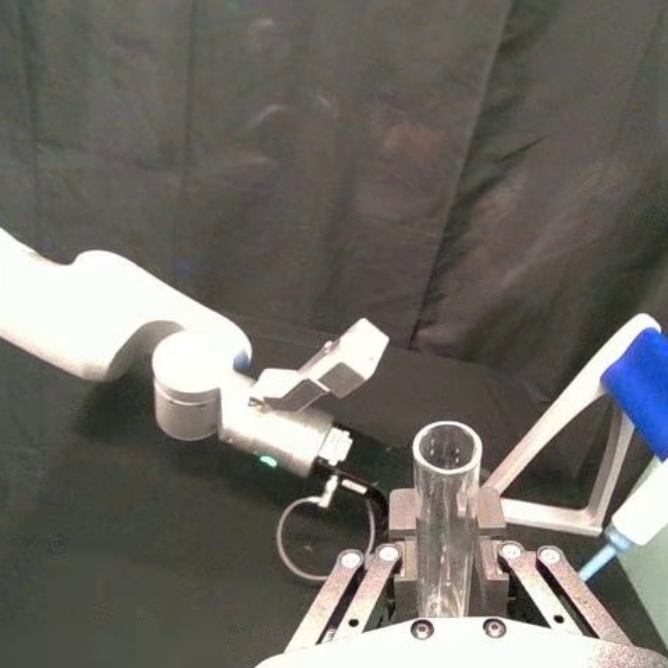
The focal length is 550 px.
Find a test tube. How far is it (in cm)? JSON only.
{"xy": [446, 446], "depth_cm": 16.3}
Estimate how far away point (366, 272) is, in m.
0.85
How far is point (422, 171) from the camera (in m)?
0.77
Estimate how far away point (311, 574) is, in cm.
48.6
